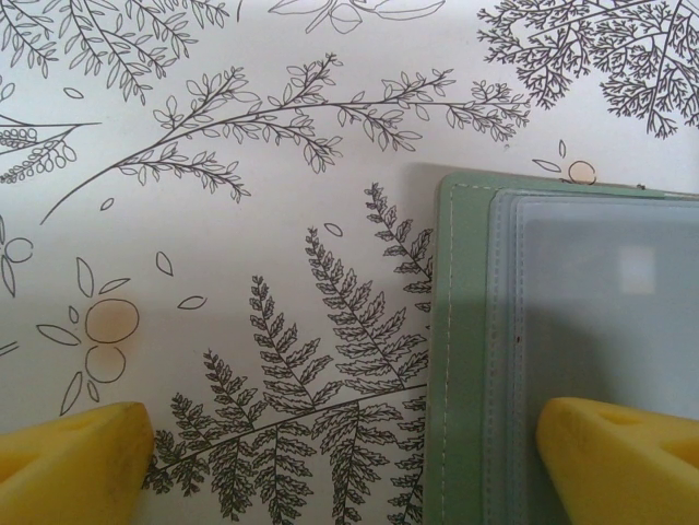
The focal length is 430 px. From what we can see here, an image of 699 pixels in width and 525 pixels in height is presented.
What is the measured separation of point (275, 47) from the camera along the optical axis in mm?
118

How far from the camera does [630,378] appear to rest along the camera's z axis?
0.316 ft

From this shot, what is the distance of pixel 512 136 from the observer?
11.5cm

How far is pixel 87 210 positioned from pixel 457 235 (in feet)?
0.303

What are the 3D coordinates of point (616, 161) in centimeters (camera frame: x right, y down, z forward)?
(7.1, -2.8, 11.4)

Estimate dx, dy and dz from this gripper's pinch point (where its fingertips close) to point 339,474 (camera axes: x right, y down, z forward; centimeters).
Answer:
(-0.5, 1.4, 0.3)

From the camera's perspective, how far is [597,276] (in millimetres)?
98

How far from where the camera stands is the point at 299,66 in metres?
0.117

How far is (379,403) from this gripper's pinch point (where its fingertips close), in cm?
0.8

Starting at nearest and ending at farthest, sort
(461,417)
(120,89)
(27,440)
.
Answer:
1. (27,440)
2. (461,417)
3. (120,89)

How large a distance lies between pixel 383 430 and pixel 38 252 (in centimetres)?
9.5

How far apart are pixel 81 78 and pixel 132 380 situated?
82 millimetres

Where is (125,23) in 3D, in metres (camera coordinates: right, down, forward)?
(-0.064, -0.068, 0.119)

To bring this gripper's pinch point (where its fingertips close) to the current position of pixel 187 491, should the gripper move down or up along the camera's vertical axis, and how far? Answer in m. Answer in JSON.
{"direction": "down", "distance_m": 0.017}

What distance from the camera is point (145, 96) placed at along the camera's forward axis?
0.114 m

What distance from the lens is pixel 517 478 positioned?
93mm

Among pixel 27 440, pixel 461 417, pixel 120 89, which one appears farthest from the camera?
pixel 120 89

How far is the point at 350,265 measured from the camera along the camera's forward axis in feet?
0.349

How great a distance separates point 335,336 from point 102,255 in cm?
6.2

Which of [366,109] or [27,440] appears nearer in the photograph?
[27,440]

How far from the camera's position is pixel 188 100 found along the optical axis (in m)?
0.114

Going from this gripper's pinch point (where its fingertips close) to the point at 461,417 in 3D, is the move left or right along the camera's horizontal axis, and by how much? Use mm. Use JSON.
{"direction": "right", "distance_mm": 22}

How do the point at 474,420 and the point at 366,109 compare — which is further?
the point at 366,109

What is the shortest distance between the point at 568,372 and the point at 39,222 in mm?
133

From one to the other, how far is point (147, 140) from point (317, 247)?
54mm

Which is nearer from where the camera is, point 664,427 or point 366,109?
point 664,427

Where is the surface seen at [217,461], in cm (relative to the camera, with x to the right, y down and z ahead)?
(-3.1, 4.5, 9.6)
